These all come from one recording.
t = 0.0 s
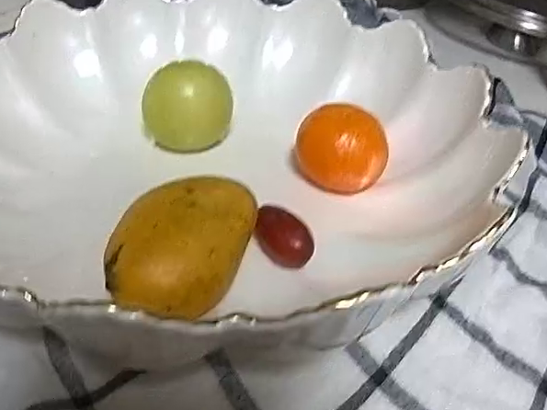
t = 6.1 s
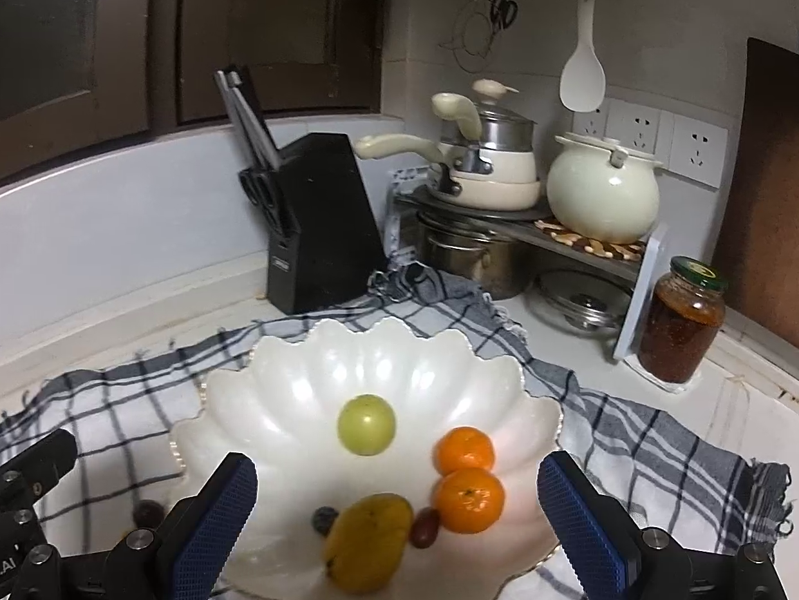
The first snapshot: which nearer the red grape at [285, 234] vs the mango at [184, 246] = the mango
